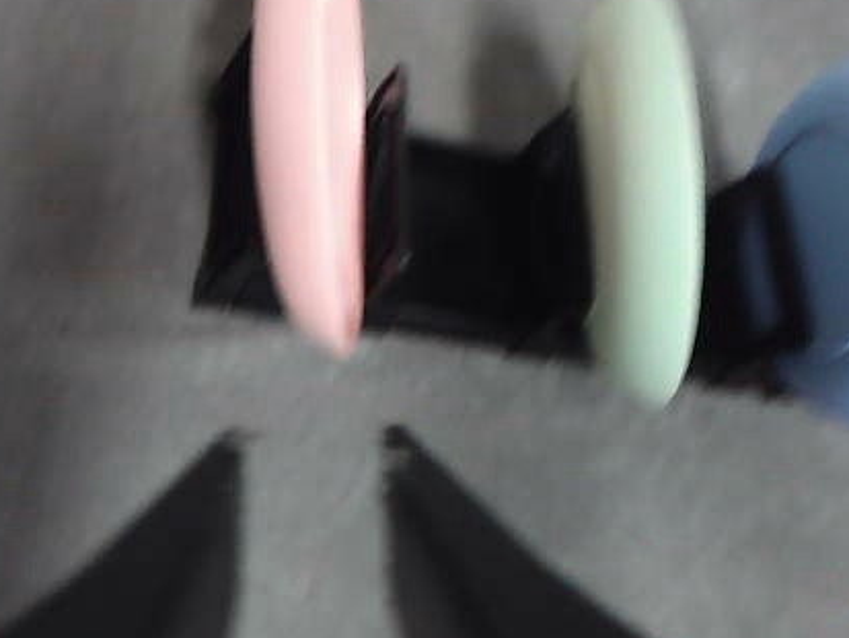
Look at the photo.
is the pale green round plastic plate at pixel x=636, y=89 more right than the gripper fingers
Yes

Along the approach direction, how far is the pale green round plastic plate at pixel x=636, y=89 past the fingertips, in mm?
263 millimetres from the fingertips.

